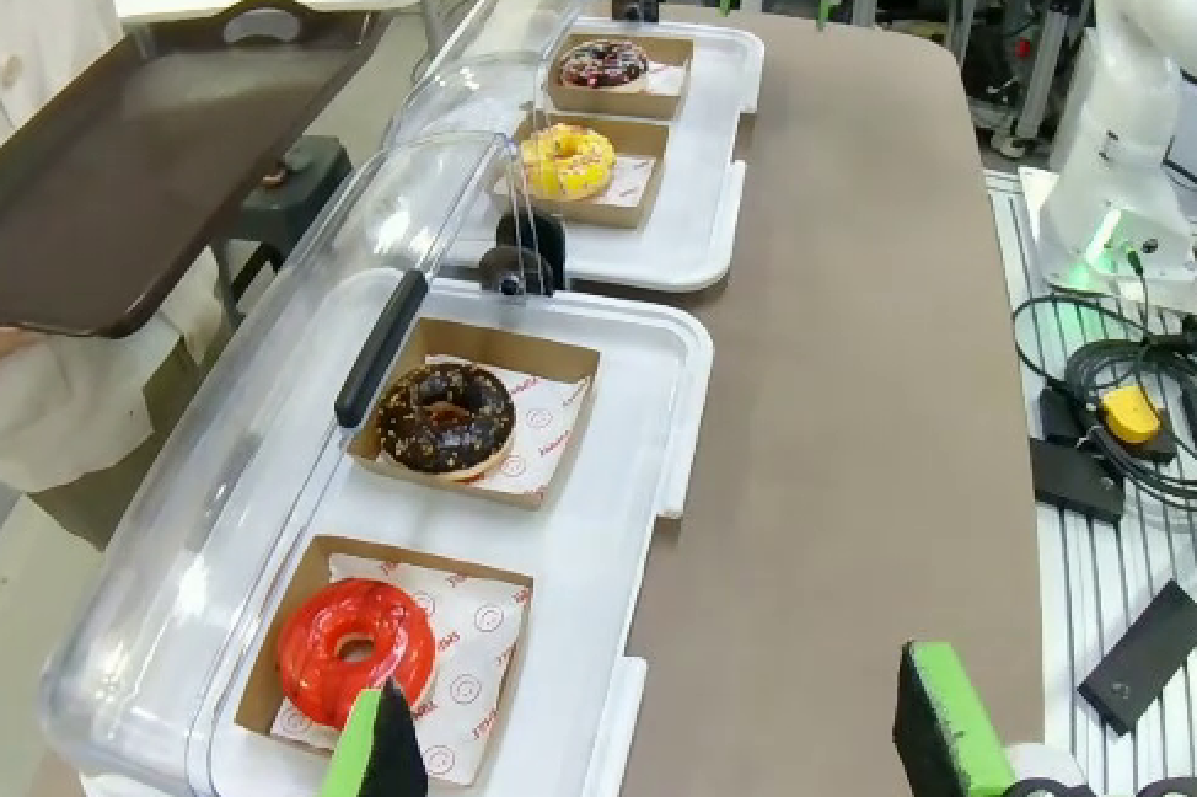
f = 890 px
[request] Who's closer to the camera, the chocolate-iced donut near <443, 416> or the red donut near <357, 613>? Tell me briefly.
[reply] It's the red donut.
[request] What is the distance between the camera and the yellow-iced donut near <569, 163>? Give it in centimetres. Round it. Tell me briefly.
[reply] Its depth is about 75 centimetres.
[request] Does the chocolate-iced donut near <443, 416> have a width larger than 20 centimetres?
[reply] no
